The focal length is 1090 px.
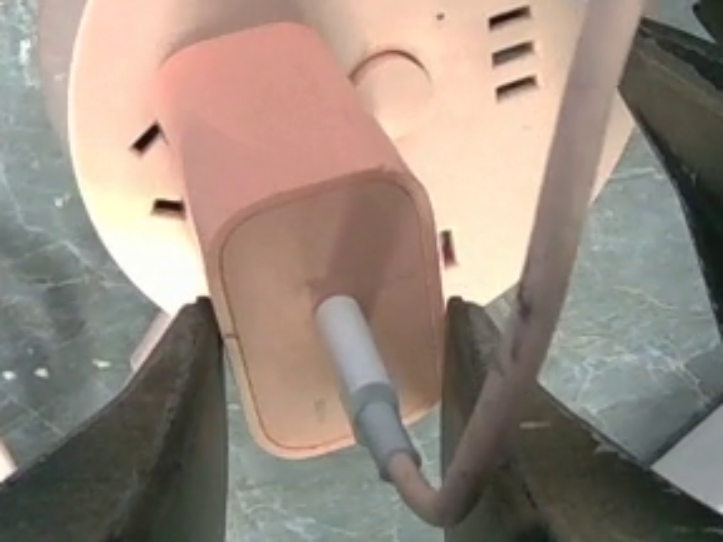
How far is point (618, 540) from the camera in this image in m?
0.074

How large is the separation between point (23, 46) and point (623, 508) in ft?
0.525

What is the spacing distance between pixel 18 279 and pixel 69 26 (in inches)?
3.44

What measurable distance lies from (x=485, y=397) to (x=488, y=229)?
0.091 meters

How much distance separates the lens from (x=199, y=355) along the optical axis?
0.396ft

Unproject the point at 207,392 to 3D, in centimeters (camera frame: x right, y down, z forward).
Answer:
(-1.5, 1.2, 10.9)

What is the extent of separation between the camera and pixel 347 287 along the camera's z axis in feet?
0.418

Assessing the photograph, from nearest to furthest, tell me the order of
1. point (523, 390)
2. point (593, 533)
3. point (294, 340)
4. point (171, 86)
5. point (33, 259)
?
point (593, 533) → point (523, 390) → point (294, 340) → point (171, 86) → point (33, 259)

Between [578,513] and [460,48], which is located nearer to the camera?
[578,513]

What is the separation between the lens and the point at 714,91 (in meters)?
0.147

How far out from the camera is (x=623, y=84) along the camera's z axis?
0.170 meters

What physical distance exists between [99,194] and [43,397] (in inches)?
3.86

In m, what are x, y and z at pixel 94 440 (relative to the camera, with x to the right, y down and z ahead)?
(-0.024, 0.015, 0.097)

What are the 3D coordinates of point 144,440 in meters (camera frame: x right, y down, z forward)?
(-0.019, 0.015, 0.096)

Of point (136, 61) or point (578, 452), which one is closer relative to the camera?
point (578, 452)

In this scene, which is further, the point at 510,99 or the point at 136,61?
the point at 510,99

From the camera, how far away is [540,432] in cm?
9.8

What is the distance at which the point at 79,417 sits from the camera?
254 millimetres

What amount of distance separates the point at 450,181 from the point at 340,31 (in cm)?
3.6

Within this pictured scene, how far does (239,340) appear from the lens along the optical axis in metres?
0.128

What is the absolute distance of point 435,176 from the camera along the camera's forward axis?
0.184 meters

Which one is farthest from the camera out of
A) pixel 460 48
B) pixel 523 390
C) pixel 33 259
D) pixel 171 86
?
pixel 33 259

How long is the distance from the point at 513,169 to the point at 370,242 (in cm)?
7.0
